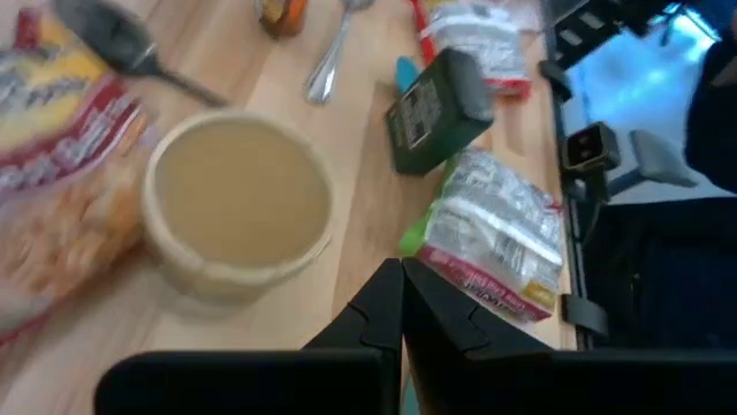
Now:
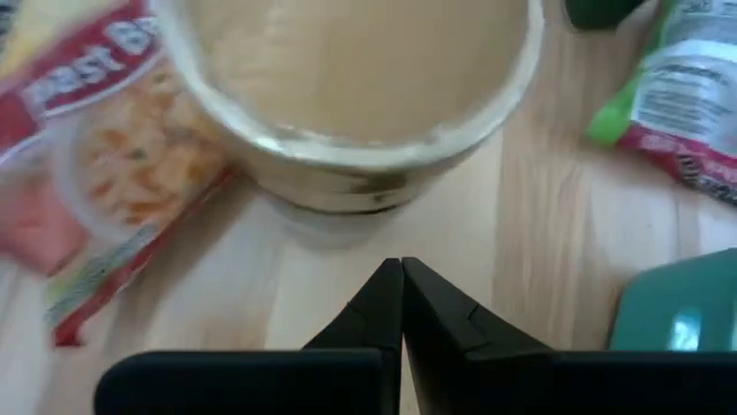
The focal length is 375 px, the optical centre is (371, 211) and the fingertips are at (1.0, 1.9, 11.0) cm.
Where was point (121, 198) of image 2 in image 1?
[31, 271]
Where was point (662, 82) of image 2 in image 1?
[441, 219]
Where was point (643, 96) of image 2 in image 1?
[431, 226]
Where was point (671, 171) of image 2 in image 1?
[449, 276]
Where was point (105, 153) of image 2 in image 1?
[29, 235]
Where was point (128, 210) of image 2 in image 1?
[33, 281]
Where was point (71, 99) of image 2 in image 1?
[13, 191]
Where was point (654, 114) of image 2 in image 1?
[437, 238]
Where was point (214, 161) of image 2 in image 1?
[117, 243]
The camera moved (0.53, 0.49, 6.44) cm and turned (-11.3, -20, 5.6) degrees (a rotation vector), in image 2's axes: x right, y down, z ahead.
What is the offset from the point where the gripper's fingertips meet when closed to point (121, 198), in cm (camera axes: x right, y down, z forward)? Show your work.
Same point in image 1: (31, 271)
Lens distortion: small
With the camera's turn undone = (31, 271) rotated by (11.3, 20, -5.6) degrees = (223, 212)
Parallax in x = 223 - 121 = 102 px
Pixels from centre = 223 - 371 = -148 px
Depth = (focal length * move right - pixels from centre * move ahead) / parallax = (375 * 0.53 - (-148) * 6.44) / 102 = (198.75 - (-953.12)) / 102 = 1151.87 / 102 = 11.3 cm
Right of the camera = (x - centre x) * depth / focal length = (121 - 371) * 11.3 / 375 = -7.5 cm
Down from the camera = (y - centre y) * depth / focal length = (198 - 211) * 11.3 / 375 = -0.4 cm
Offset = (right, down, depth) - fingertips = (-7.5, -0.4, 11.3) - (1.0, 1.9, 11.0) = (-8.5, -2.3, 0.3) cm
Between the fingers? no
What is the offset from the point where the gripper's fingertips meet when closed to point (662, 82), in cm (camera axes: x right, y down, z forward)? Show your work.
Same point in image 1: (441, 219)
Lens distortion: small
With the camera's turn undone = (441, 219) rotated by (11.3, 20, -5.6) degrees = (592, 124)
Parallax in x = 592 - 662 = -70 px
Pixels from centre = 592 - 371 = 221 px
Depth = (focal length * move right - pixels from centre * move ahead) / parallax = (375 * 0.53 - 221 * 6.44) / (-70) = (198.75 - 1423.24) / (-70) = -1224.49 / (-70) = 17.5 cm
Right of the camera: about 13.9 cm
Down from the camera: about -6.1 cm
Offset = (right, down, depth) - fingertips = (13.9, -6.1, 17.5) - (1.0, 1.9, 11.0) = (12.9, -8.0, 6.5) cm
Between the fingers? no
